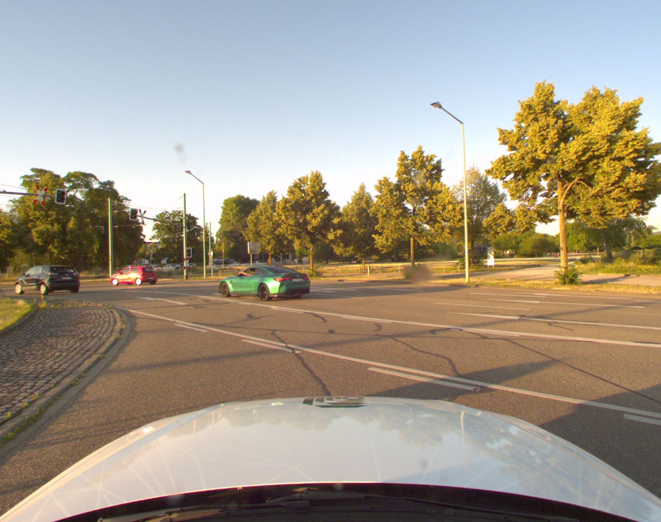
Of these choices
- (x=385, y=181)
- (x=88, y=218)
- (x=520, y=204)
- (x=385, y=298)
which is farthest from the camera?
(x=88, y=218)

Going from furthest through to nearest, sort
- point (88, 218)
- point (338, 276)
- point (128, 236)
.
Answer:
point (128, 236) → point (88, 218) → point (338, 276)

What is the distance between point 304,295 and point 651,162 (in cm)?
1730

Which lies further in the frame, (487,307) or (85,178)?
(85,178)

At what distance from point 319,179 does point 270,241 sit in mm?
14072

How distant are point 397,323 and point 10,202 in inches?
1998

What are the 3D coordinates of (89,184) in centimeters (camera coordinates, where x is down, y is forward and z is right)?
(-943, 4637, -2997)

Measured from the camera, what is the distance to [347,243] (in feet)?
113

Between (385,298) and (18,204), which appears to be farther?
(18,204)

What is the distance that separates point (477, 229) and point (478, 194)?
3107mm

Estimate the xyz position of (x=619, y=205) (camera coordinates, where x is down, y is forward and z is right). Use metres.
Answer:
(-2.43, 16.50, 12.67)

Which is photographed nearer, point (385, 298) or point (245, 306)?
point (245, 306)

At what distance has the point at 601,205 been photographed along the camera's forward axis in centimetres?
1694

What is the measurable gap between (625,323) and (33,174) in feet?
186

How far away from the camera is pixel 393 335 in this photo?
299 inches

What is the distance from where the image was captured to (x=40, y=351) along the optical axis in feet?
19.9

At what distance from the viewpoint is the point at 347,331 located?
8032 millimetres

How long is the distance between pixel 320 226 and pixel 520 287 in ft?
56.7

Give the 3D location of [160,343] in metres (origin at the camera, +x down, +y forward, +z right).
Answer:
(1.51, 6.95, -3.13)

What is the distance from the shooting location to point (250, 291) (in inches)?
608

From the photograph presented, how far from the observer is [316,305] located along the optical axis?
41.7 ft

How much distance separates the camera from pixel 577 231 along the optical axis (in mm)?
43562

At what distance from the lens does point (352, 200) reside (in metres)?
40.5
